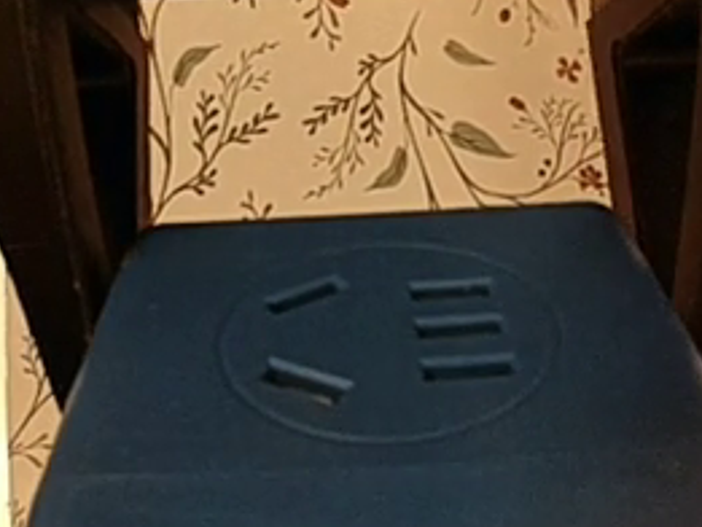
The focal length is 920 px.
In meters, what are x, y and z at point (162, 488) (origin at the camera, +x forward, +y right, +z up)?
(0.068, -0.014, -0.017)

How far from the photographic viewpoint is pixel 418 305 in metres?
0.088

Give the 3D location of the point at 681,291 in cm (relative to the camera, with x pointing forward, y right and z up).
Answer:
(10.7, 4.0, -0.4)

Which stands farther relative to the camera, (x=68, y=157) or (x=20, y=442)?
(x=20, y=442)

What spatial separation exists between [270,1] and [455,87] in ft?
0.322

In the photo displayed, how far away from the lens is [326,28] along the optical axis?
0.426 metres

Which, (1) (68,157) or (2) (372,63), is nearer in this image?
(1) (68,157)

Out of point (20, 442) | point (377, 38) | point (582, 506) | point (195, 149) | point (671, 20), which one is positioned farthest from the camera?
point (377, 38)

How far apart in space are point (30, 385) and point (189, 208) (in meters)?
0.101

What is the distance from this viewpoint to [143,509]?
66 millimetres

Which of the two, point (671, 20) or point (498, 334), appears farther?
point (671, 20)

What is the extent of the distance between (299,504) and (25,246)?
0.048 metres

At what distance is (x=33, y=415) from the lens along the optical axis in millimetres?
356

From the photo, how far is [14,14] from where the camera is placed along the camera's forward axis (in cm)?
8.6

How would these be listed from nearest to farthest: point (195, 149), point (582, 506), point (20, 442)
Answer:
point (582, 506) → point (20, 442) → point (195, 149)

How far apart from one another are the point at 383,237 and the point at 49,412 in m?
0.295

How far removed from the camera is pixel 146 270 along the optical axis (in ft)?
0.311

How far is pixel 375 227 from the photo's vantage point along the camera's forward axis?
0.101 metres

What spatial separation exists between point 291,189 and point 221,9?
96 mm

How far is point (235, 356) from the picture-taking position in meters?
0.082

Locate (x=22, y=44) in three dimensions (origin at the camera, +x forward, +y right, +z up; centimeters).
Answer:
(8.7, -3.3, 2.2)

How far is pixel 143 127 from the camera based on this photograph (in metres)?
0.133
